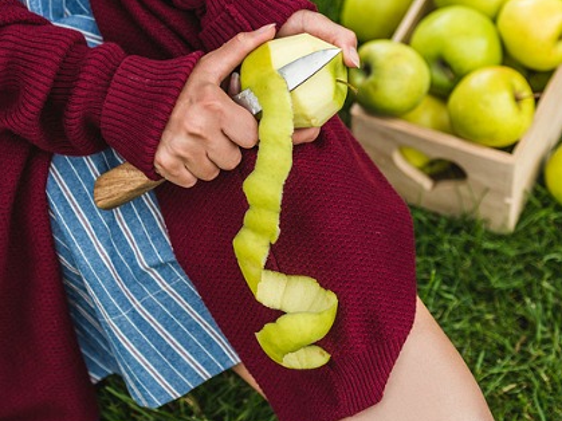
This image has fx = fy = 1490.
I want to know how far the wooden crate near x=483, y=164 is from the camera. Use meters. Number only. 1.253
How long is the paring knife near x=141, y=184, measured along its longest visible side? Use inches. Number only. 7.7
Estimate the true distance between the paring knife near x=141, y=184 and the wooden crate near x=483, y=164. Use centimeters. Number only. 34.8
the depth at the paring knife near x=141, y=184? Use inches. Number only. 40.2
